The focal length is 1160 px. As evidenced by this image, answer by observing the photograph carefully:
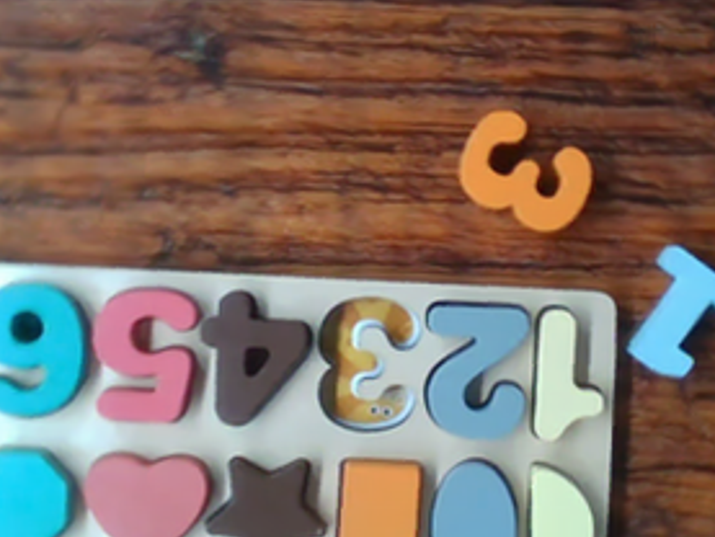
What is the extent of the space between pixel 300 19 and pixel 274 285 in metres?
0.097

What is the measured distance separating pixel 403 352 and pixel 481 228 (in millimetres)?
53

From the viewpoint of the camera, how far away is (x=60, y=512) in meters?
0.411

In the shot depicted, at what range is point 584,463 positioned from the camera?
0.410 m

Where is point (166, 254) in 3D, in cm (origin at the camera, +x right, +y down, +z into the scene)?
(-6.8, -0.5, 42.7)

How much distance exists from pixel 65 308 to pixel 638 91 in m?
0.216

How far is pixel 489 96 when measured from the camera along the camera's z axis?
42.0 centimetres

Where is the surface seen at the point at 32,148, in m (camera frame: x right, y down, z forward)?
(-0.116, -0.043, 0.430)

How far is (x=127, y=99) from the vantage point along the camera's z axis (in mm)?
428

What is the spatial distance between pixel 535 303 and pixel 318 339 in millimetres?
78

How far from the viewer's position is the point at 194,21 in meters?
0.426

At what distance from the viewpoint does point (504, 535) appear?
0.405 meters

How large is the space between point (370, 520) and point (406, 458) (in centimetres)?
2.5

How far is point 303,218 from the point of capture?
425mm

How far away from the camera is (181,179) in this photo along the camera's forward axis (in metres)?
0.427

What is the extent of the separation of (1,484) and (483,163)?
0.199m

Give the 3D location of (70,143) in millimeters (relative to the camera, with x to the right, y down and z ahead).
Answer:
(-102, -45, 429)

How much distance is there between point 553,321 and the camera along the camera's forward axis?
1.331 feet
